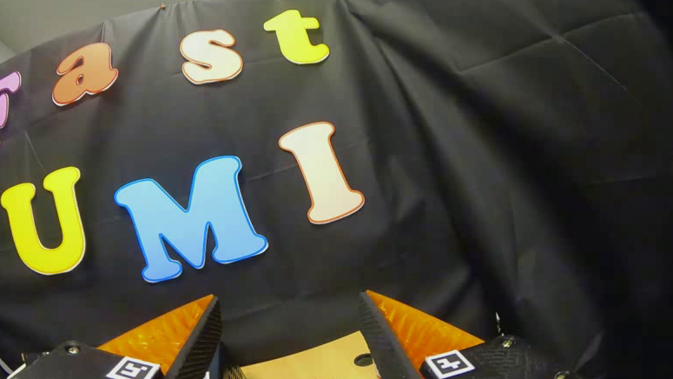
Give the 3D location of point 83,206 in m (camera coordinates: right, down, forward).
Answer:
(-0.611, 0.056, 0.470)

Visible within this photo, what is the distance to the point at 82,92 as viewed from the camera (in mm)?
484

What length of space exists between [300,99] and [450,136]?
0.458m

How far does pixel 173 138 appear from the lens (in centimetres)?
60.1

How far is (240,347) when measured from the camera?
566 mm

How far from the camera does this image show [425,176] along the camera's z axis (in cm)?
83.9

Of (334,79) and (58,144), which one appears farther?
(334,79)

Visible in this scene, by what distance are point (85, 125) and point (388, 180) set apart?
2.922 feet

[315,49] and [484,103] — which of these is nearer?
[484,103]

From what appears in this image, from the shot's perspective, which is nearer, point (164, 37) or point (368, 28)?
point (164, 37)

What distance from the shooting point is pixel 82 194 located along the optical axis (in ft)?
1.551

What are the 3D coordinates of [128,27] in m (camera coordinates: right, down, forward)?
(-0.646, -0.616, 0.566)

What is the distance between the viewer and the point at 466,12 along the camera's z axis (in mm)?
560

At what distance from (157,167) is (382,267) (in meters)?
0.677

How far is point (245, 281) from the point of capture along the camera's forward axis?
620mm

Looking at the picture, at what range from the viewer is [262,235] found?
660mm

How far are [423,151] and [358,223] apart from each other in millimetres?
329

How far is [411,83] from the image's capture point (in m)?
0.824

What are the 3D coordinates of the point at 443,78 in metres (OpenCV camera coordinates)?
(0.337, -0.365, 0.732)

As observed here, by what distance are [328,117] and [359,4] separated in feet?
2.032

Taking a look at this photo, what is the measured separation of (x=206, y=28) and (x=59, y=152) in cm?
63.9
